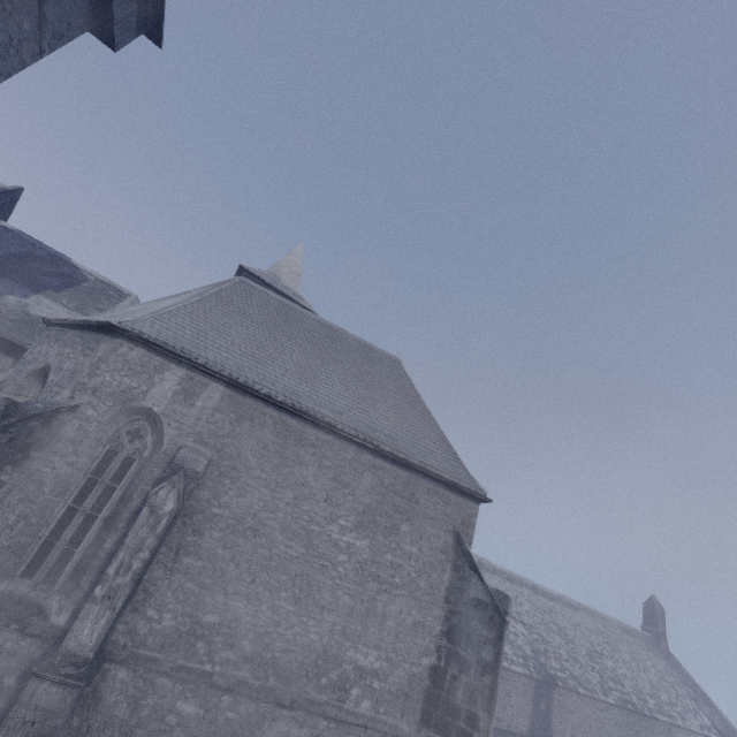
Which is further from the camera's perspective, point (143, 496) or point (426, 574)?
point (426, 574)

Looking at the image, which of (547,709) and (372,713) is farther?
(547,709)

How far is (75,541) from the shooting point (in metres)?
7.02

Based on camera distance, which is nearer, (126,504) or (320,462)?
(126,504)

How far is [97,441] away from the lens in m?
7.59

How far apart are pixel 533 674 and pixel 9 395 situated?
29944mm

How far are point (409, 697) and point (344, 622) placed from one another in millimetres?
2085

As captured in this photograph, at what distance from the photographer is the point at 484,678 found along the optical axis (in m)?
7.80

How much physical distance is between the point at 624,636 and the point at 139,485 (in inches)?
1865

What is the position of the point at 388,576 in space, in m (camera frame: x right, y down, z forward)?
(0.47, 4.83, 8.56)

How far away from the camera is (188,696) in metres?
6.52

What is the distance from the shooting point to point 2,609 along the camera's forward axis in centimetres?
617

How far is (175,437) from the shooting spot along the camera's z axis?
8.01m

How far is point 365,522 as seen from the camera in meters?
8.80

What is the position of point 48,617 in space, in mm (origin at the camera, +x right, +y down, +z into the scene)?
(-5515, 4303, 6359)

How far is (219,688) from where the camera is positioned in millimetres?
6711

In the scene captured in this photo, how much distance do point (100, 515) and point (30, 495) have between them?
3.95ft

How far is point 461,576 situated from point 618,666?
3418 centimetres

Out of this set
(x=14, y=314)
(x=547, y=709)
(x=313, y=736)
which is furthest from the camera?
(x=547, y=709)

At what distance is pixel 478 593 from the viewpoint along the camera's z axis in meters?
8.64

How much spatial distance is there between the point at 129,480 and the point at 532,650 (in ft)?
95.3

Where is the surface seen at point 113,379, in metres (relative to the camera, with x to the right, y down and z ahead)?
(-5.52, 0.24, 7.97)

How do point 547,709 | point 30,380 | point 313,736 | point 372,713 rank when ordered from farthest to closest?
point 547,709, point 30,380, point 372,713, point 313,736
